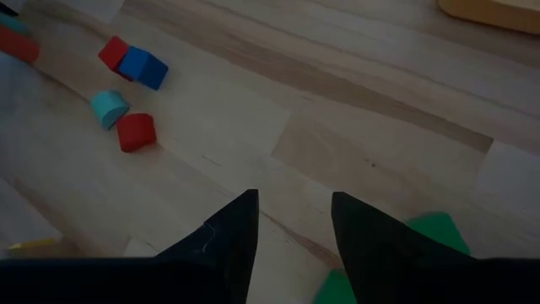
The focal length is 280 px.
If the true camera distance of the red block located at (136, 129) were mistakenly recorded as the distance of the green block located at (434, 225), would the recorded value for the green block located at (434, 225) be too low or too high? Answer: too high
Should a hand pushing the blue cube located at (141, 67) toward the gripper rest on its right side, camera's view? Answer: no
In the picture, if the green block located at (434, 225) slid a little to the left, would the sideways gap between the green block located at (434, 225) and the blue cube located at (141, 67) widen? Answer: no
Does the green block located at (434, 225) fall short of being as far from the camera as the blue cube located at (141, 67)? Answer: yes
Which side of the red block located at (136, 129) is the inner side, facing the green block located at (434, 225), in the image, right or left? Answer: right
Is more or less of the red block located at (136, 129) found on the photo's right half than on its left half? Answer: less
